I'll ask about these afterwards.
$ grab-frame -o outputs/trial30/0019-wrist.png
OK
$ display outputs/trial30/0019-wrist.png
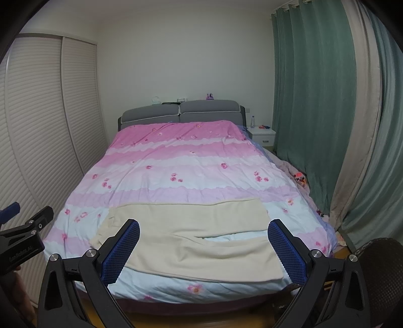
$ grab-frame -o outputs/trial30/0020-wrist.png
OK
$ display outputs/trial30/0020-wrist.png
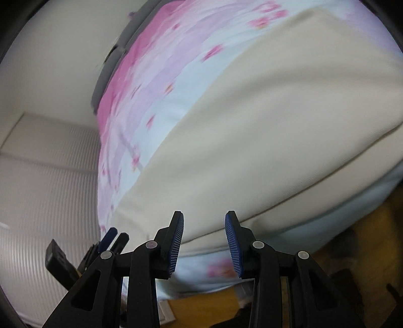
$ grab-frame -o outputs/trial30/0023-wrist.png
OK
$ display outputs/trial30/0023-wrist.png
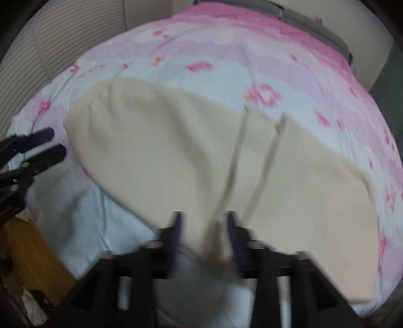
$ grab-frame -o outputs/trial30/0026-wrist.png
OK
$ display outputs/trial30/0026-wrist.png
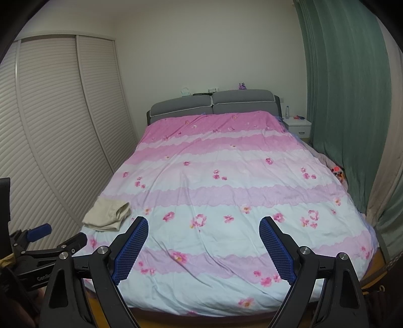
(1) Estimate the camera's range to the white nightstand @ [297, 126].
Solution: The distance between the lens and the white nightstand @ [297, 126] is 6.5 feet.
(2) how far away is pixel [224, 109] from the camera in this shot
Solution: In camera coordinates, pixel [224, 109] has a depth of 6.3 feet.
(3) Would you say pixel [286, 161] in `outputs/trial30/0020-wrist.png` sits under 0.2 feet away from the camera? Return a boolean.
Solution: false
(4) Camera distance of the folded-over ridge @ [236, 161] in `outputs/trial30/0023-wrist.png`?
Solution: The estimated depth of the folded-over ridge @ [236, 161] in `outputs/trial30/0023-wrist.png` from the camera is 0.7 feet.
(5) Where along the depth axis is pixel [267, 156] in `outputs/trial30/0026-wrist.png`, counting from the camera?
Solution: The distance between the lens and pixel [267, 156] in `outputs/trial30/0026-wrist.png` is 3.4 feet.
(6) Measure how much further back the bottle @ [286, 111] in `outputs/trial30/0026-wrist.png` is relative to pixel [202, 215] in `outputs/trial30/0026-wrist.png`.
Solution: The extra depth of the bottle @ [286, 111] in `outputs/trial30/0026-wrist.png` over pixel [202, 215] in `outputs/trial30/0026-wrist.png` is 4.5 feet.
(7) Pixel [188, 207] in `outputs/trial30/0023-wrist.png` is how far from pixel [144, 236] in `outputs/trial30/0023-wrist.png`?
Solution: The estimated distance from pixel [188, 207] in `outputs/trial30/0023-wrist.png` to pixel [144, 236] in `outputs/trial30/0023-wrist.png` is 0.2 feet.
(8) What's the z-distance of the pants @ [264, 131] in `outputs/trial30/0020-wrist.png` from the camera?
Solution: The range from the camera to the pants @ [264, 131] in `outputs/trial30/0020-wrist.png` is 0.6 feet.
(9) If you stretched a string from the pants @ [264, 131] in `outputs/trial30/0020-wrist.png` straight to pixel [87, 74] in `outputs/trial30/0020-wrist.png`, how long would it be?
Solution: The Euclidean distance from the pants @ [264, 131] in `outputs/trial30/0020-wrist.png` to pixel [87, 74] in `outputs/trial30/0020-wrist.png` measures 8.1 feet.
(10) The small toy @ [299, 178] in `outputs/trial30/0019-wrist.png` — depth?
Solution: The small toy @ [299, 178] in `outputs/trial30/0019-wrist.png` sits 5.6 feet from the camera.
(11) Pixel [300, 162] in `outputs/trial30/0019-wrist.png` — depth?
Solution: Along the camera's viewing axis, pixel [300, 162] in `outputs/trial30/0019-wrist.png` is 5.9 feet out.
